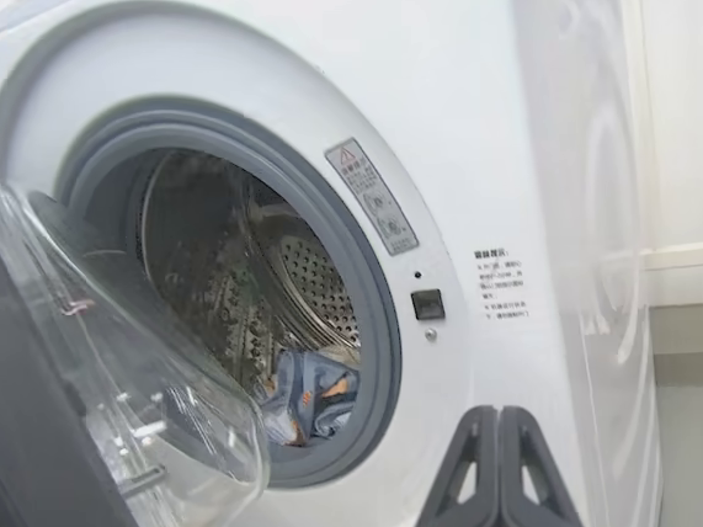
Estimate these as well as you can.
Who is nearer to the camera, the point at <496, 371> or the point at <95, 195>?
The point at <496, 371>.

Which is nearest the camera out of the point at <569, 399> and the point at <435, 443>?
The point at <569, 399>.

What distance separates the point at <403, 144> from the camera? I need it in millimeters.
~373 millimeters.

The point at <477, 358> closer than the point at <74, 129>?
Yes.

